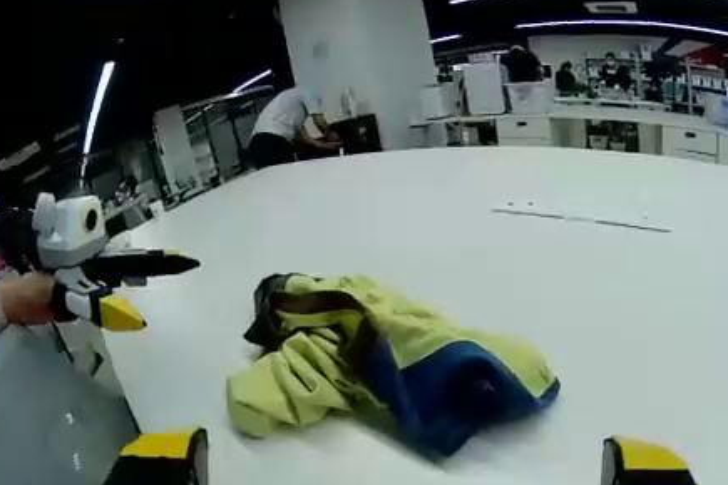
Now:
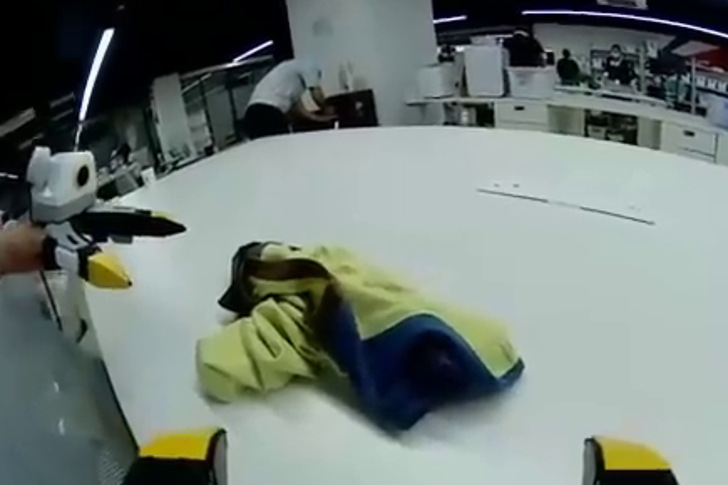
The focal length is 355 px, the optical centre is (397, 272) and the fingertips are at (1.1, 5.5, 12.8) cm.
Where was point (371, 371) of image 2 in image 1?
[413, 401]
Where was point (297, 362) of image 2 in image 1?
[333, 395]
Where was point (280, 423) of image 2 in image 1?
[318, 456]
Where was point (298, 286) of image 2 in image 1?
[329, 319]
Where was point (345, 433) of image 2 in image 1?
[386, 463]
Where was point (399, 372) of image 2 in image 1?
[441, 400]
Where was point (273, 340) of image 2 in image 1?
[307, 374]
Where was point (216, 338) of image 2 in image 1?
[246, 375]
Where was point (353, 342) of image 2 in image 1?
[393, 372]
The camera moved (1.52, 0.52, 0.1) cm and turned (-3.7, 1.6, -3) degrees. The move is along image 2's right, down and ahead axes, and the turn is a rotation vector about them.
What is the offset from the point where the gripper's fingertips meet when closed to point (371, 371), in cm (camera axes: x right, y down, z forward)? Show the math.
In image 1: (413, 401)
Lens distortion: small
Without the rotation = (413, 401) rotated by (3.7, -1.6, 3) degrees = (397, 376)
Parallax in x = 397 − 371 = 26 px
Pixels from centre = 397 − 397 = 0 px
Depth = (focal length × move right − pixels from centre × move ahead) ÷ parallax = (355 × 1.52 − 0 × 0.1) ÷ 26 = (539.6 − 0) ÷ 26 = 539.6 ÷ 26 = 20.8 cm
Right of the camera ≈ -1.5 cm
Down from the camera ≈ 6.0 cm
Offset = (right, down, depth) − fingertips = (-1.5, 6.0, 20.8) − (1.1, 5.5, 12.8) = (-2.6, 0.5, 8.0) cm
If I closed now, would that point be between the fingertips? no
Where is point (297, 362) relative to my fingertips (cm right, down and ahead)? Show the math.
In image 1: (333, 395)
Lens distortion: too large to triangulate
Depth ≈ 24.3 cm
Right of the camera ≈ -7.2 cm
Down from the camera ≈ 6.5 cm
Offset = (right, down, depth) − fingertips = (-7.2, 6.5, 24.3) − (1.1, 5.5, 12.8) = (-8.3, 1.0, 11.5) cm
If I closed now, would that point be between the fingertips? no
